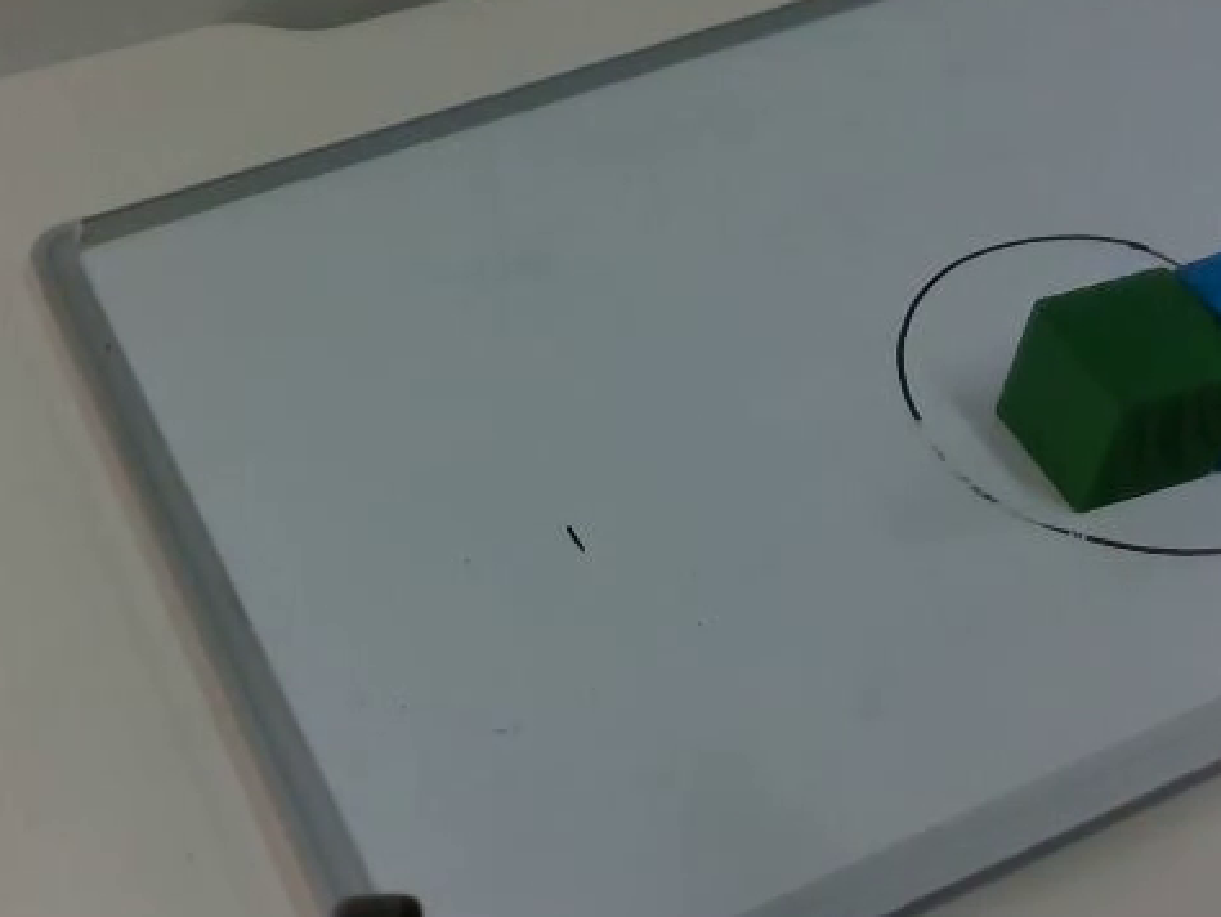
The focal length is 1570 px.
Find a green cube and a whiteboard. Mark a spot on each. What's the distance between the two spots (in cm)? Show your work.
Green cube: at (1129, 390), depth: about 47.3 cm
Whiteboard: at (632, 645), depth: about 48.1 cm
Difference in the image plane: about 16.5 cm
Depth difference = 48.1 - 47.3 = 0.8 cm
Straight-line distance = sqrt(difference in the image plane^2 + depth difference^2) = sqrt(16.5^2 + 0.8^2) = 16.5 cm
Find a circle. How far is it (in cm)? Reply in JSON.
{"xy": [951, 387], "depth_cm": 54.6}
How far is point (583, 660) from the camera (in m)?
0.48
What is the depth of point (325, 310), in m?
0.59
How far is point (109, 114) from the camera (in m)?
0.69
